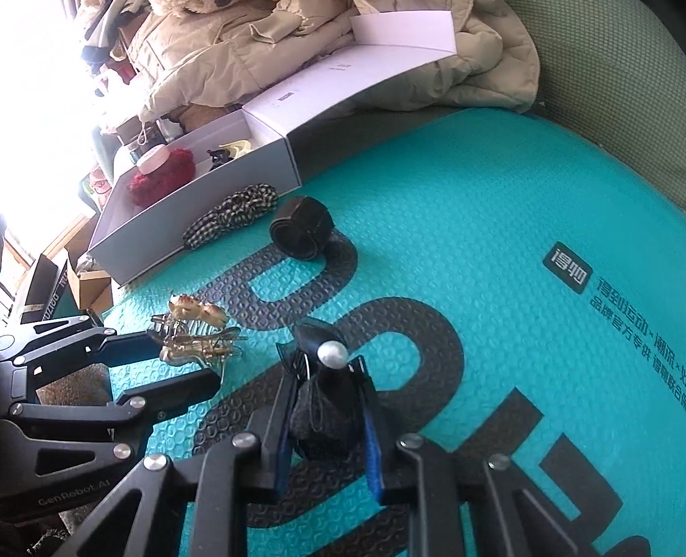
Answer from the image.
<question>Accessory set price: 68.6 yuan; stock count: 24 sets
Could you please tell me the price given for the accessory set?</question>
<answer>The accessory set is priced at 68.6 yuan.</answer>
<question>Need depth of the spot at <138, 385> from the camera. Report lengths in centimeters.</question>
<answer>16.8 centimetres</answer>
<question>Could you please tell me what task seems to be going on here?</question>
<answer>Hair accessories seem to be getting sorted or packed into an open box with grippers.</answer>
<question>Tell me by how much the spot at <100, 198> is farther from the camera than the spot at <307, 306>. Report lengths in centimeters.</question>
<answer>83.2 centimetres</answer>
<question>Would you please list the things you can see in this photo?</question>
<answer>I can see black grippers, hair accessories, an open white box, a teal padded bag with black lettering, a beige jacket and a green fabric surface.</answer>
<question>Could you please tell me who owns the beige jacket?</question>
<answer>Sorry, the photo can't show that.</answer>
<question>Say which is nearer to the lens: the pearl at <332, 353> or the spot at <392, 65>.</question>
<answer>the pearl at <332, 353></answer>
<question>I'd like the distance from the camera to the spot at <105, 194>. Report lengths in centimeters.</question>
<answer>101.6 centimetres</answer>
